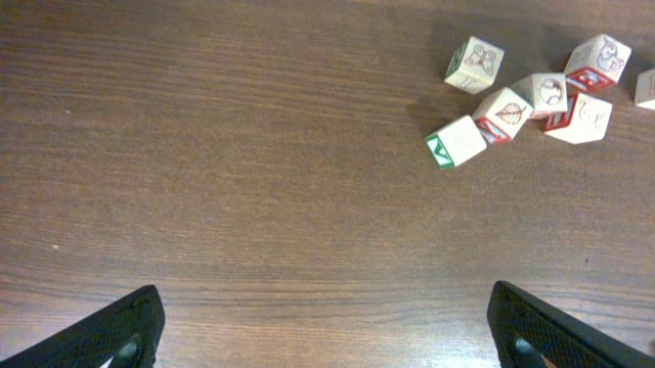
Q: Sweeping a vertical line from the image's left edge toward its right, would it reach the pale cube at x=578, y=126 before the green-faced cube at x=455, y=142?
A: no
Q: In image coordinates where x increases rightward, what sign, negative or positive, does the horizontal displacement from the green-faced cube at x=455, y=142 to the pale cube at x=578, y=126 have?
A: positive
